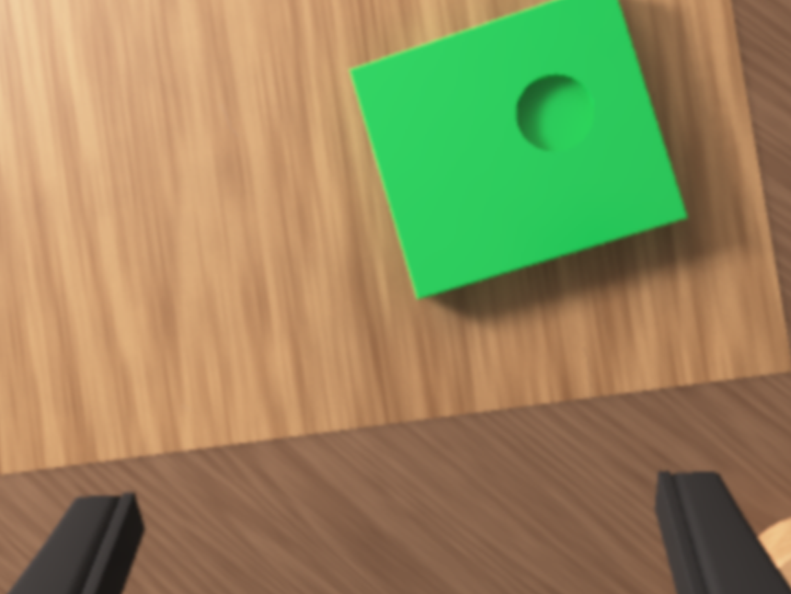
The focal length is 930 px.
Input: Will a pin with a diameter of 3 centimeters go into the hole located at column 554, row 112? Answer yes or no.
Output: No
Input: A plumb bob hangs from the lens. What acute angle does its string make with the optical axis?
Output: ~13 deg
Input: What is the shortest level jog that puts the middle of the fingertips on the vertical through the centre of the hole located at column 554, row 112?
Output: ~7 centimeters
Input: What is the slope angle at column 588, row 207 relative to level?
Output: ~0 deg
